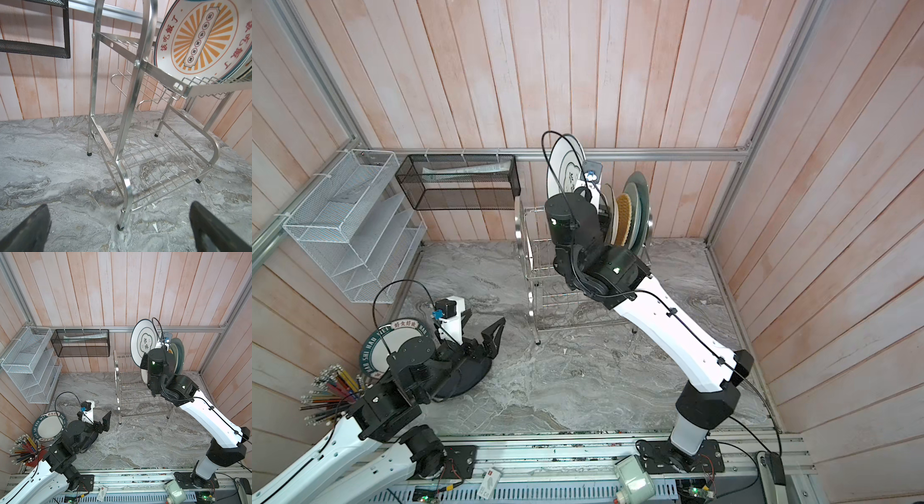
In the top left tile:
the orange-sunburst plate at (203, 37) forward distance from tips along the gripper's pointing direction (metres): 0.248
